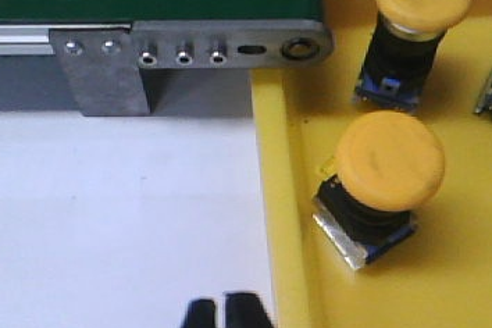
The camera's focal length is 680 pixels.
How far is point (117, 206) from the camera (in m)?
0.315
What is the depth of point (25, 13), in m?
0.276
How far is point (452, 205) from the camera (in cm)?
30.9
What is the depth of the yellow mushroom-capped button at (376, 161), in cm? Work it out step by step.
Physical span ≈ 3.7 cm
Endpoints: (335, 161), (444, 161)
Apparent span = 444 - 335 = 109 px
Distance from the camera = focal length * physical span / apparent span = 680 * 3.7 / 109 = 23.1 cm
